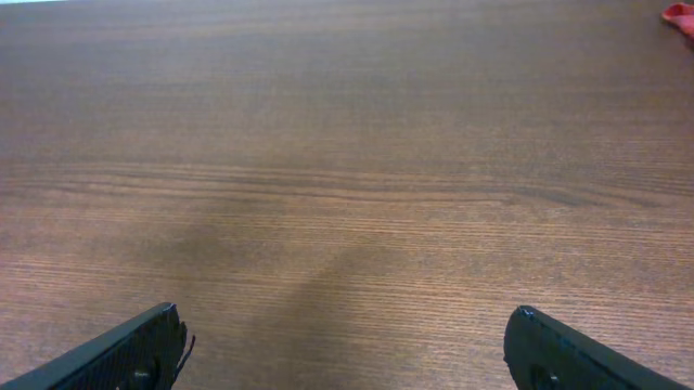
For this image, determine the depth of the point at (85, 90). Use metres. 0.407 m.
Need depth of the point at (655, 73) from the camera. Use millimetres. 337 mm.
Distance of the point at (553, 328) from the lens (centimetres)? 7.7 cm.
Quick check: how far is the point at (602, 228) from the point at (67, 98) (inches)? 21.1 in.
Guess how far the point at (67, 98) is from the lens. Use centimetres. 40.0 cm.
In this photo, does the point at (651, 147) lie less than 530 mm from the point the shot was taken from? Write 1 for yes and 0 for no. 1
